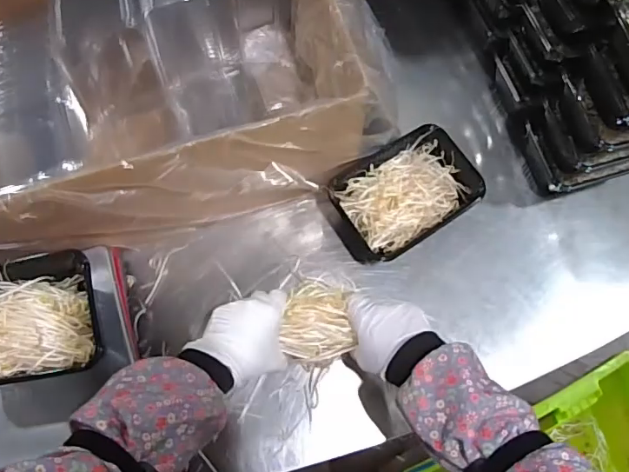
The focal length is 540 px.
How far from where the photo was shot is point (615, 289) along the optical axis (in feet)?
2.199

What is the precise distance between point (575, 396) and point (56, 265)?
0.704 metres

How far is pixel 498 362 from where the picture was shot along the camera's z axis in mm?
632

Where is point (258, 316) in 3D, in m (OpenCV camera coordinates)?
(-0.058, 0.084, 0.551)

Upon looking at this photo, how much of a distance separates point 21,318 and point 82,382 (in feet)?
0.307

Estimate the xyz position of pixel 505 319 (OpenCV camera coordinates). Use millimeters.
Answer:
(246, 110, 655)

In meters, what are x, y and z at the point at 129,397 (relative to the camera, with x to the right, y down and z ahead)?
(-0.146, 0.129, 0.392)

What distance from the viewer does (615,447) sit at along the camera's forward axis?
78.1cm

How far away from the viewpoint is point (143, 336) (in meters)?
0.657

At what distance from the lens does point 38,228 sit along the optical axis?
51.5 centimetres

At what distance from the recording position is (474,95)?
78.8 centimetres

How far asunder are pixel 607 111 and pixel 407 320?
33.7cm

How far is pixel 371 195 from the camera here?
652 millimetres

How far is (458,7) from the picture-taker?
2.701ft

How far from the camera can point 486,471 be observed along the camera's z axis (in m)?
0.405

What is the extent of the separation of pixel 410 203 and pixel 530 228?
0.634ft
